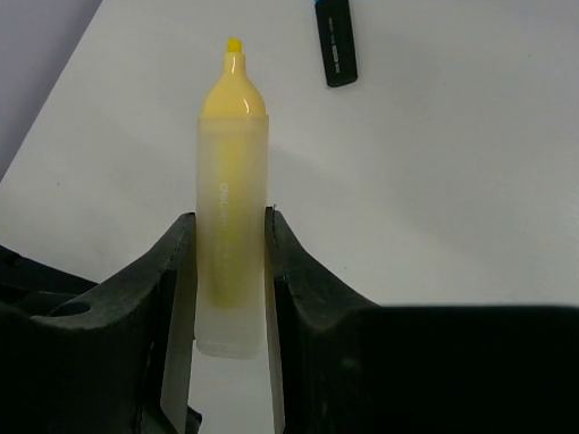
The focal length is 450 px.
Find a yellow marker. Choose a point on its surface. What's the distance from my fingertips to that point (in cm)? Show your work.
Where the fingertips would meet: pixel (232, 222), depth: about 14.9 cm
Yellow marker: pixel (232, 120), depth: about 13.7 cm
Forward = object depth - fingertip depth = 13.7 - 14.9 = -1.2 cm
Right of the fingertips: about 0.0 cm
Down from the fingertips: about -3.3 cm
Total distance = sqrt(forward^2 + right^2 + down^2) = sqrt((-1.2)^2 + 0.0^2 + (-3.3)^2) = 3.5 cm
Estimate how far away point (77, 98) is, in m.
0.50
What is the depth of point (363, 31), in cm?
34.4
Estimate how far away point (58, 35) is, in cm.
53.5
